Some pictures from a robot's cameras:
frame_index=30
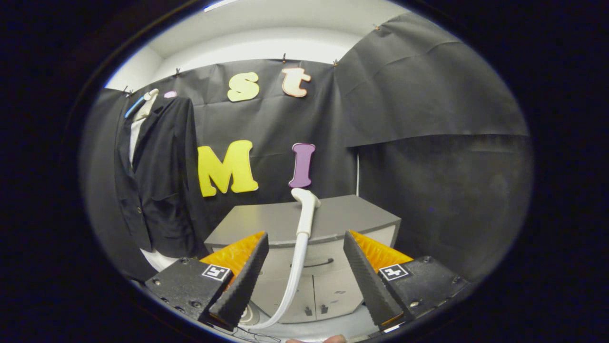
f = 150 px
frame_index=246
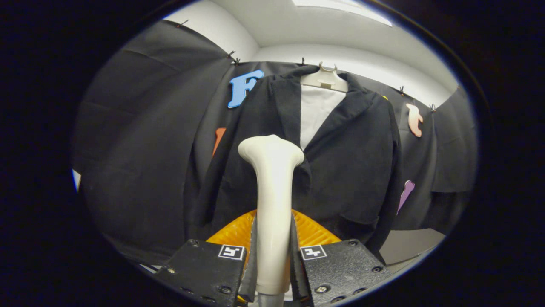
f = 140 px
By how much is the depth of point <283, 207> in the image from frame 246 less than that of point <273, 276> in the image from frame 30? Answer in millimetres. 218
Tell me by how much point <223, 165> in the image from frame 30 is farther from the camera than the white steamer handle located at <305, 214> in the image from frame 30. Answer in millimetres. 359
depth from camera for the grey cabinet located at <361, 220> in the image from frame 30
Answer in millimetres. 427
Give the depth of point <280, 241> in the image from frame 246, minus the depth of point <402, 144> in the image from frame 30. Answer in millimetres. -467
